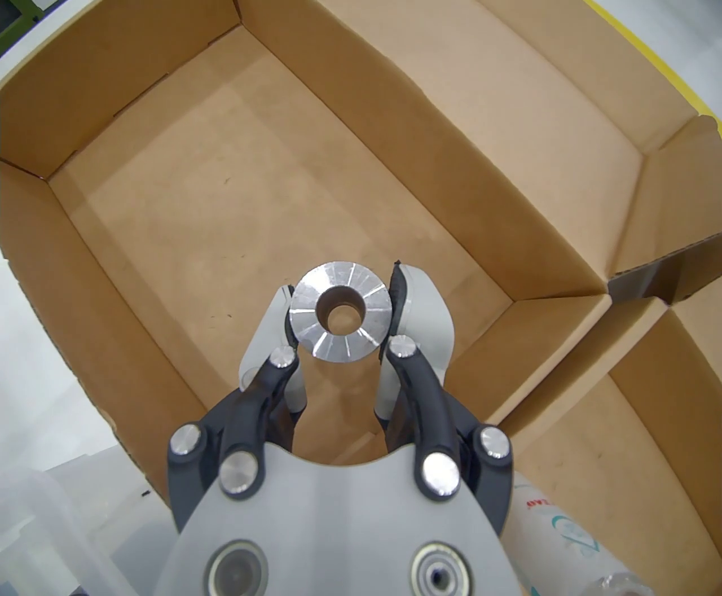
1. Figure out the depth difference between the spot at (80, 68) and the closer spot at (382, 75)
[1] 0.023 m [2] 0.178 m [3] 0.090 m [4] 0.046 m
1
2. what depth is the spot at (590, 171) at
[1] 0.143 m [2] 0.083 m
1
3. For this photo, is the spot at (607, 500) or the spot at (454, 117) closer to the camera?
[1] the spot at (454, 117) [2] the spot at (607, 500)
1
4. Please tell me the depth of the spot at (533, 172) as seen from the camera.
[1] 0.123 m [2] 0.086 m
1
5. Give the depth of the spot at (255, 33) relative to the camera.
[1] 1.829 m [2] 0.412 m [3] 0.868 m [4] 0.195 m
4
